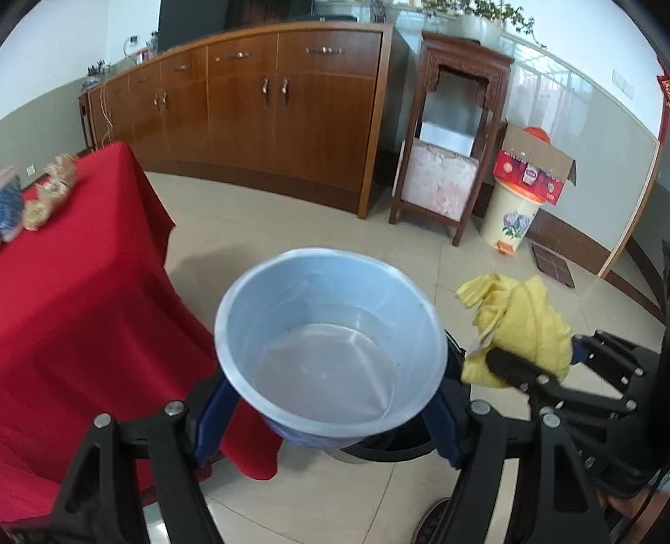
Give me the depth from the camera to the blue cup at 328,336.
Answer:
The z-distance from the camera to the blue cup at 328,336 is 131 millimeters.
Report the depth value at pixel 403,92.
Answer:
The distance from the camera to pixel 403,92 is 1000 millimeters.
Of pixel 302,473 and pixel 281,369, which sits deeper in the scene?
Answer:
As for pixel 302,473 and pixel 281,369, the farther away is pixel 302,473.
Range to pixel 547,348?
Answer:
Seen from the camera, pixel 547,348 lies at a depth of 113 millimeters.
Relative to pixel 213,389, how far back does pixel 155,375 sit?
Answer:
The distance from the camera to pixel 155,375 minus the distance to pixel 213,389 comes out to 74 millimeters.
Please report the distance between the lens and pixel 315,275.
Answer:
The range from the camera to pixel 315,275 is 120 millimeters.
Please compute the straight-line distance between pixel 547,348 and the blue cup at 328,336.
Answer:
The blue cup at 328,336 lies at a distance from pixel 547,348 of about 126 millimeters.
